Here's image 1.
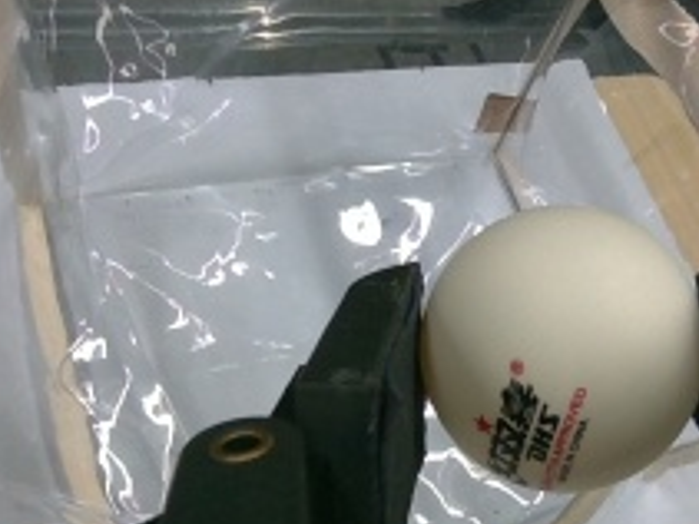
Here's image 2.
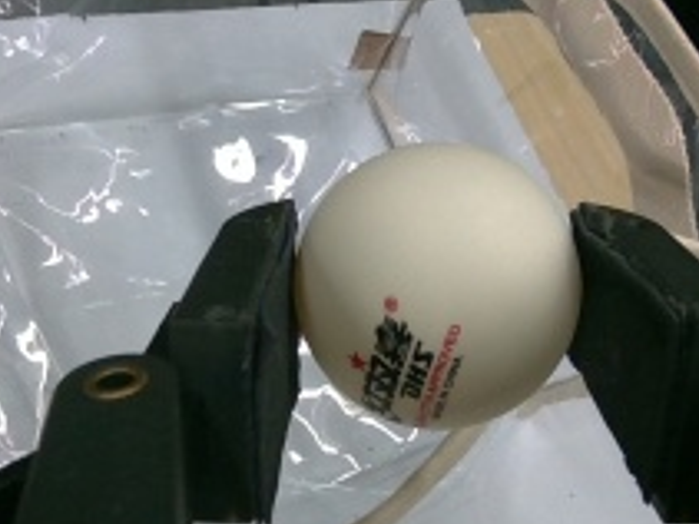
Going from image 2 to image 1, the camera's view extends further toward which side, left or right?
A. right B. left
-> B
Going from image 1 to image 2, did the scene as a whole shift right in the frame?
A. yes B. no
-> B
